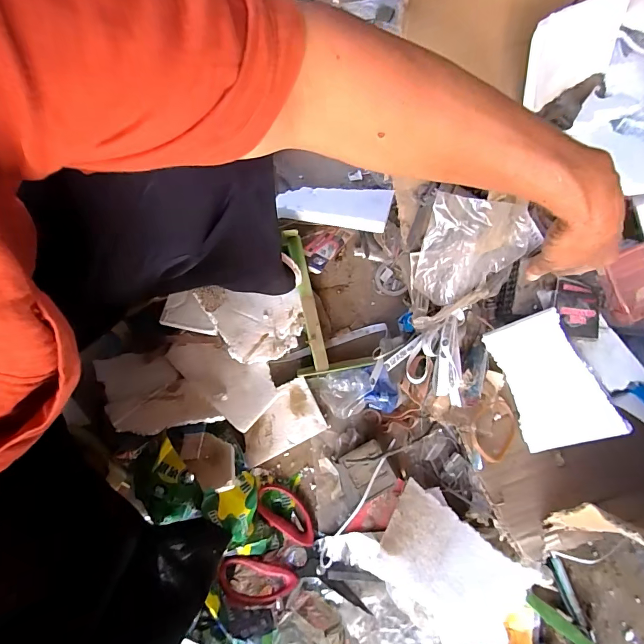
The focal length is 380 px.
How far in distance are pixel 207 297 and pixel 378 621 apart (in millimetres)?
480

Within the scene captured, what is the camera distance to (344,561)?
0.516 meters

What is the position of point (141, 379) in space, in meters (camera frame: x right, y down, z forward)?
(-0.249, 0.079, 0.524)

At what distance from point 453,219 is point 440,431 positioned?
0.295 meters

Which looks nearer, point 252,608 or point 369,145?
point 369,145

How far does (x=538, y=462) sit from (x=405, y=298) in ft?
0.932

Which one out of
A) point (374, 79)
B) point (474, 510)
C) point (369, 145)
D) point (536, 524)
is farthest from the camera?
point (474, 510)

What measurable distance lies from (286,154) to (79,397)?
48.2 cm

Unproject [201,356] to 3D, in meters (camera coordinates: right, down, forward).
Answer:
(-0.169, 0.048, 0.534)

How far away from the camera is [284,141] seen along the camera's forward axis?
0.226 meters

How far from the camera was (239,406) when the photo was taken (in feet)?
1.680

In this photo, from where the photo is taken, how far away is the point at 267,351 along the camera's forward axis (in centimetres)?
52.0

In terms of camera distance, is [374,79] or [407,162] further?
[407,162]

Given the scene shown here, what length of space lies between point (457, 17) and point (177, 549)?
667 millimetres

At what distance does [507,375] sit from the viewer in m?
0.504

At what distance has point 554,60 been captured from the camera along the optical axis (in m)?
0.428

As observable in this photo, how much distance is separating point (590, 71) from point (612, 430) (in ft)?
1.486

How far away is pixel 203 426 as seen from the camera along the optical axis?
506 mm

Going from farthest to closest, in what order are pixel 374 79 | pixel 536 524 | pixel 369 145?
pixel 536 524, pixel 369 145, pixel 374 79

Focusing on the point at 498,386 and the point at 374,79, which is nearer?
the point at 374,79

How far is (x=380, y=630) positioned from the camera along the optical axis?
1.614 ft

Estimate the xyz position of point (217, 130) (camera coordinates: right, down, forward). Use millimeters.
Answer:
(-48, -89, 177)

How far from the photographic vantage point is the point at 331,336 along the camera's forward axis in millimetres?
586
